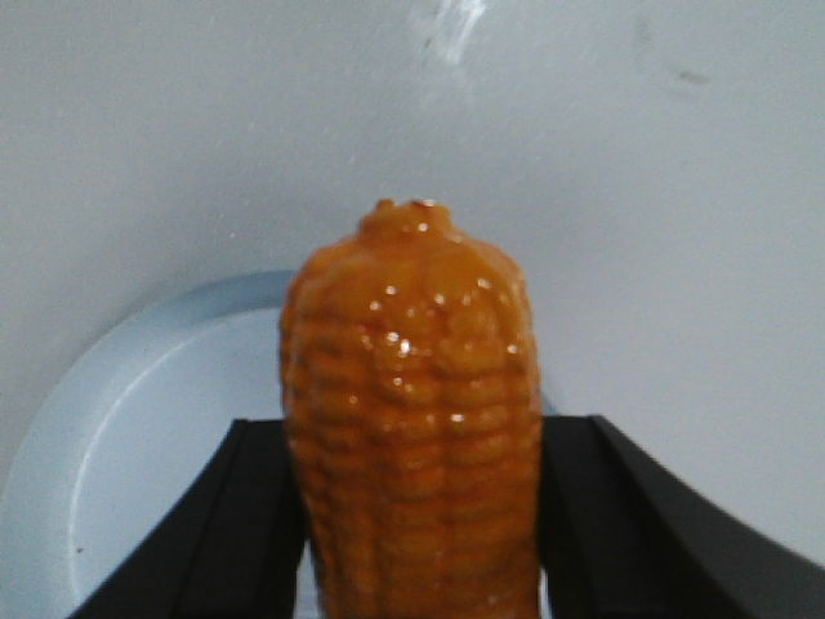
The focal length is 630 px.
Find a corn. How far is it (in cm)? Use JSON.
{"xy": [410, 368], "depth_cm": 8.8}
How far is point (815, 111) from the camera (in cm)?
22.1
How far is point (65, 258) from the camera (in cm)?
21.4
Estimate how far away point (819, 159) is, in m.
0.221
